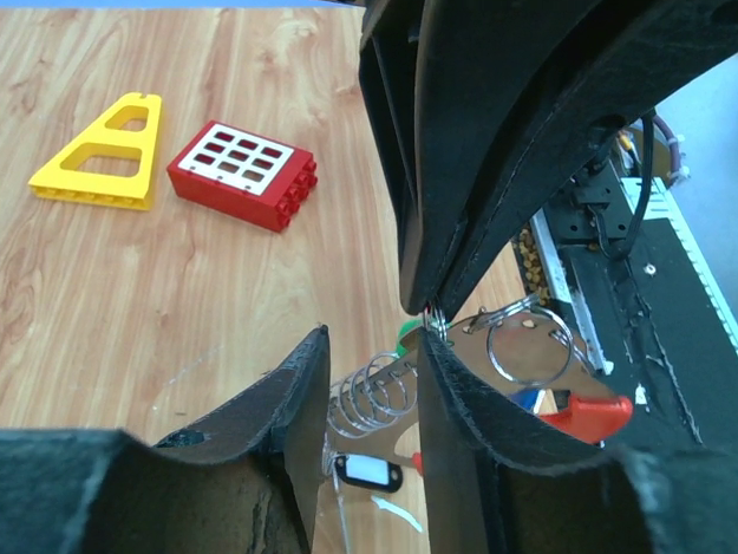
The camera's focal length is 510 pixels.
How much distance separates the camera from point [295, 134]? 46.9 centimeters.
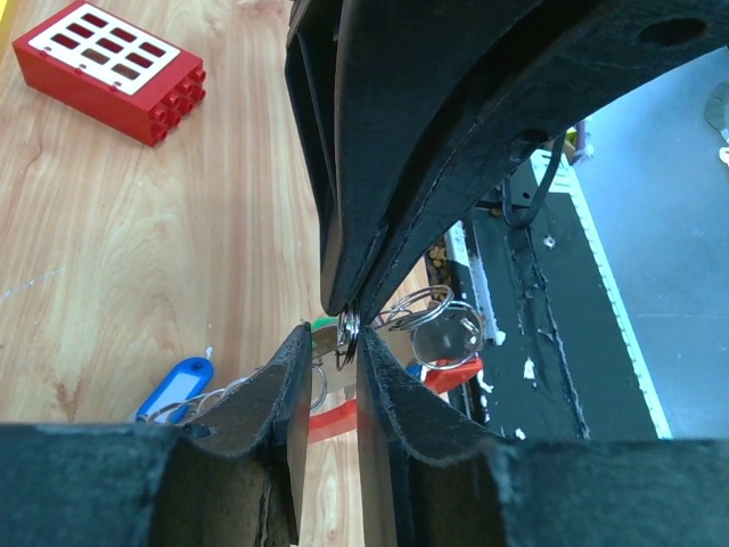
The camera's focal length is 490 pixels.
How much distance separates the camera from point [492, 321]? 32.9 centimeters.
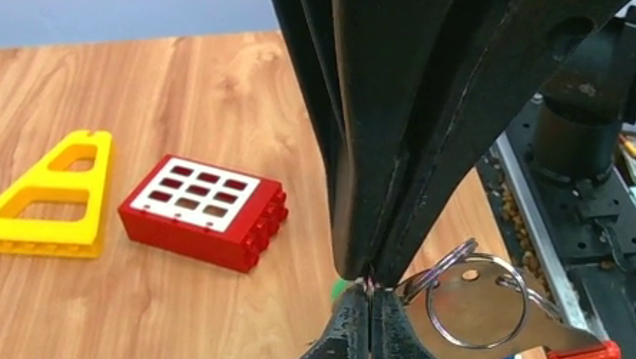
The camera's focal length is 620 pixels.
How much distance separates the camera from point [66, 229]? 44.9 centimeters.
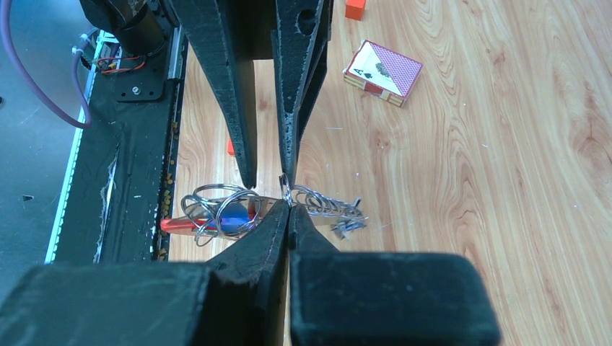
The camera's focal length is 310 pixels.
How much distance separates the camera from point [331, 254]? 3.5 centimeters.
